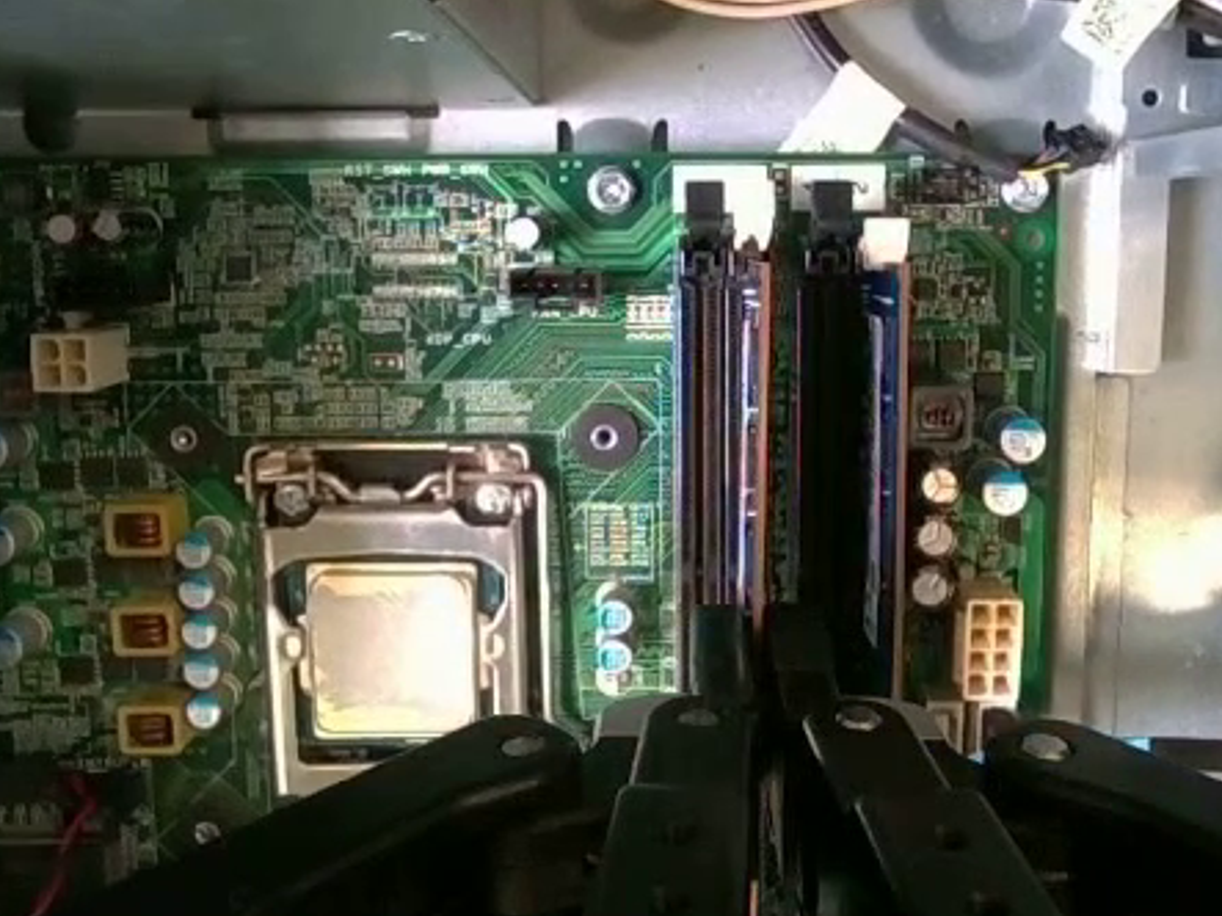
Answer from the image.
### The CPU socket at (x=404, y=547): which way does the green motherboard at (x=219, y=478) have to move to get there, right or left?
right

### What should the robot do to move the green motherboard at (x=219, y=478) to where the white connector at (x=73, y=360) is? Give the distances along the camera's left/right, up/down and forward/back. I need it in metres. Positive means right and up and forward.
-0.019, 0.021, -0.014

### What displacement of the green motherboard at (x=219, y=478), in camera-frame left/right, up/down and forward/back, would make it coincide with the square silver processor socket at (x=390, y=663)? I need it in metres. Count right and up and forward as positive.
0.031, -0.033, 0.000

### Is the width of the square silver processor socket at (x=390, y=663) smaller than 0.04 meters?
Yes.

